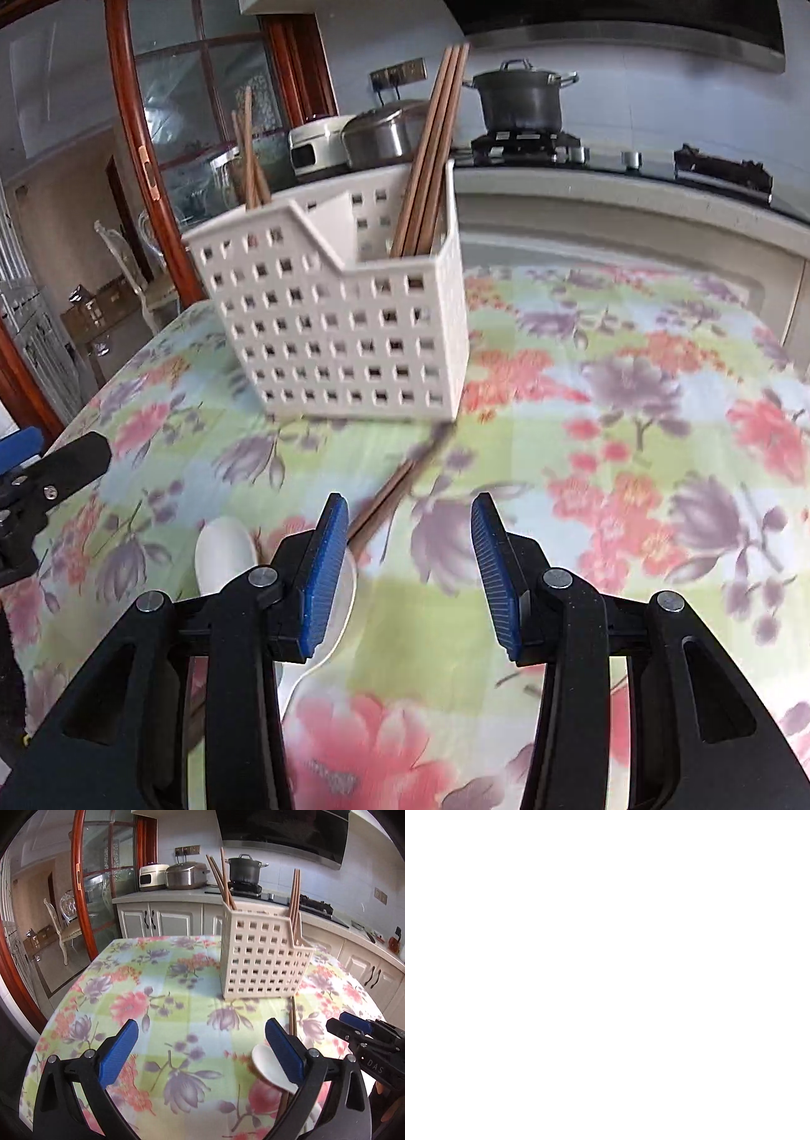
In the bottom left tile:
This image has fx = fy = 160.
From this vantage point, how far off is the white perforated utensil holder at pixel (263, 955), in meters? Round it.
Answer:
0.21 meters
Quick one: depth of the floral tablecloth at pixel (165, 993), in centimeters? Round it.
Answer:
28 centimeters
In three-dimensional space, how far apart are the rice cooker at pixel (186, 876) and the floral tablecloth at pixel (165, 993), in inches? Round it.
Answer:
37 inches
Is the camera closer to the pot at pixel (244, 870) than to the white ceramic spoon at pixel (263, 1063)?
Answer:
no
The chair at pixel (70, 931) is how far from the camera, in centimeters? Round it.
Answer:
165 centimeters
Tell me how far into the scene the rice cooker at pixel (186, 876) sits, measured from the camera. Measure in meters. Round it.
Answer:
0.90 meters
